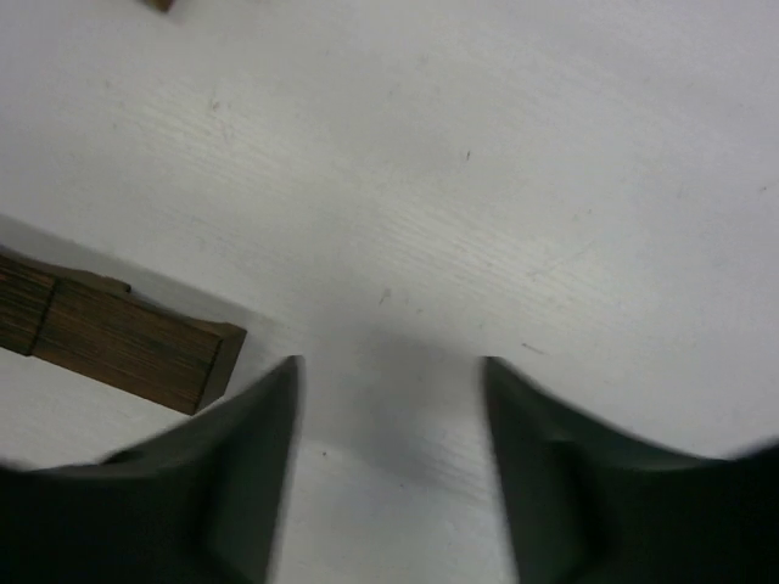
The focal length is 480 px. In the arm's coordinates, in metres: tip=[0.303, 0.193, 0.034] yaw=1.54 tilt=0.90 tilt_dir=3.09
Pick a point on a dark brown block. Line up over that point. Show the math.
Dark brown block: pixel (26, 286)
Spot straight below the gripper: (393, 346)
Offset right in the image: about -0.123 m
Offset up in the image: about 0.022 m
Image right, in the arm's axes = (cos(yaw), sin(yaw)) = (cos(1.54), sin(1.54)) = (0.031, 1.000)
Image up, in the arm's axes = (-sin(yaw), cos(yaw)) = (-1.000, 0.031)
Move = offset right * image right + offset up * image up = -0.123 * (0.031, 1.000) + 0.022 * (-1.000, 0.031) = (-0.026, -0.122) m
New position = tip + move = (0.303, 0.193) + (-0.026, -0.122) = (0.277, 0.071) m
Length of the move = sqrt((-0.026)^2 + (-0.122)^2) = 0.125 m
Lined up already (within 0.02 m)? 0.125 >= 0.02, so no
